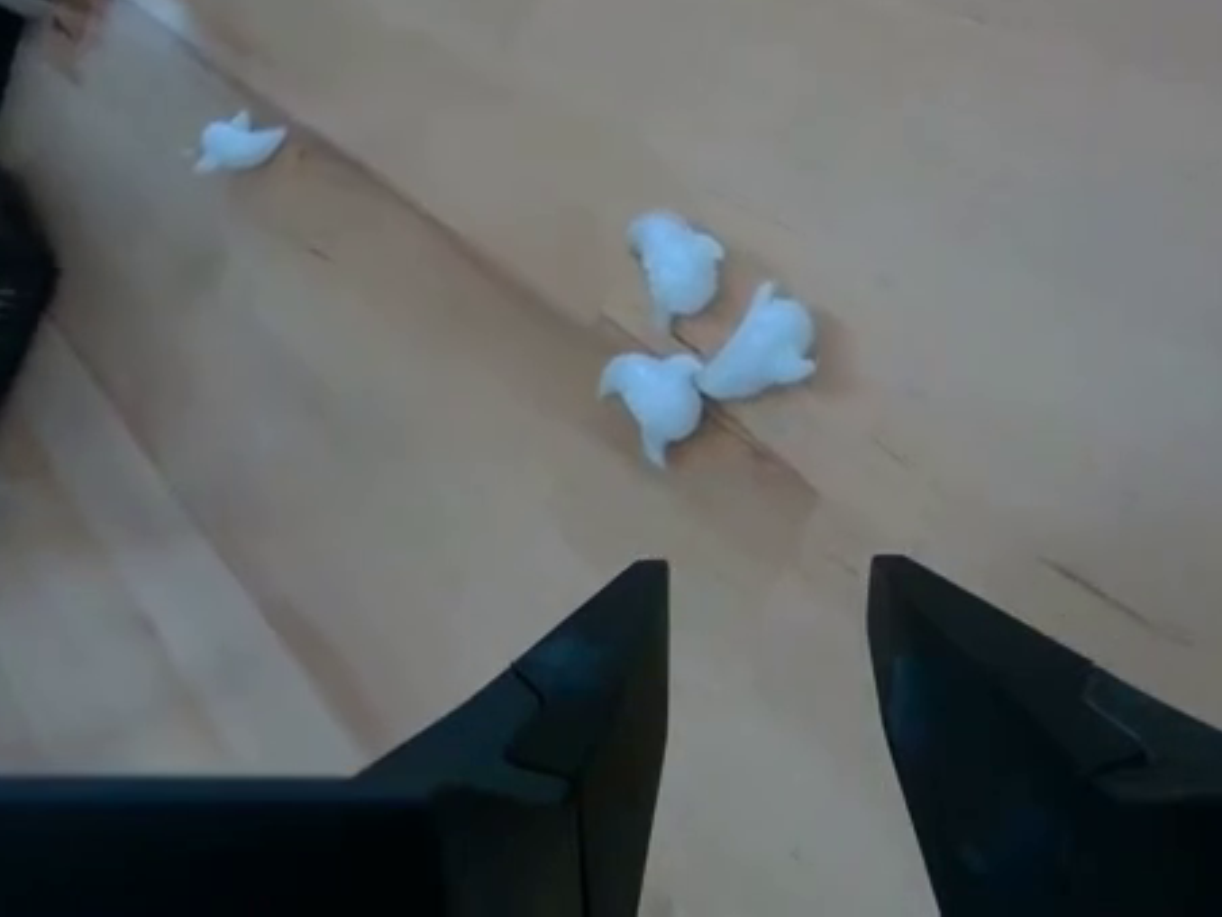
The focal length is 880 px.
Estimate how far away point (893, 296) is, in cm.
17.0
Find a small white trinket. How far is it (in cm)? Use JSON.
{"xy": [677, 252], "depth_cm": 18.8}
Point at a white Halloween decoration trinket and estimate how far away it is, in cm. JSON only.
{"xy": [652, 380], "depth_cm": 18.8}
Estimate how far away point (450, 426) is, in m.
0.23
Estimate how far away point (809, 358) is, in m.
0.17
